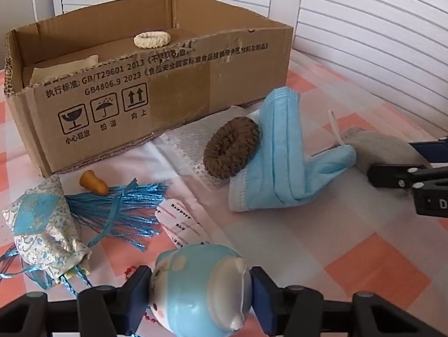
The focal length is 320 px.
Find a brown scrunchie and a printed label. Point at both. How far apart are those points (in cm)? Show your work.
Brown scrunchie: at (231, 152), depth ≈ 20.3 cm
Printed label: at (181, 225), depth ≈ 20.4 cm
Gap in the image plane ≈ 5.7 cm
Depth gap = 20.4 − 20.3 = 0.1 cm
Straight-line distance = √(gap in the image plane² + depth gap²) = √(5.7² + 0.1²) = 5.7 cm
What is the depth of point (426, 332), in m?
0.062
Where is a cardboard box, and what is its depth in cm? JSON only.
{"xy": [144, 82], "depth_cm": 22.2}
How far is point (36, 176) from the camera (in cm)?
23.3
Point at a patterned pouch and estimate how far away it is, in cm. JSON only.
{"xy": [43, 227], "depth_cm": 17.2}
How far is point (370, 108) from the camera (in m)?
0.315
